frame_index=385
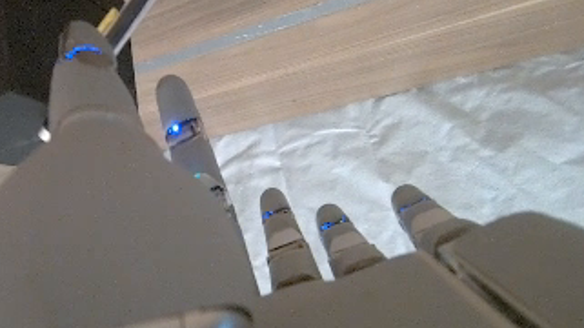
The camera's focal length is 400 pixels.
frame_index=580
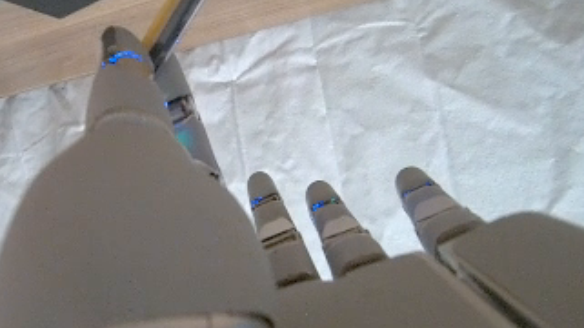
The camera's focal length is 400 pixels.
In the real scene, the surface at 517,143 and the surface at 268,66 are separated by 11.2 in, point to point.
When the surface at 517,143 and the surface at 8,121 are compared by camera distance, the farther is the surface at 8,121.
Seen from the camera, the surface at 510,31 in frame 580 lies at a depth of 19.9 in.
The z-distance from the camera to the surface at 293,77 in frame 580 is 21.3 in.
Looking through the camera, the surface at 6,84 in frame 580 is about 21.2 in away.
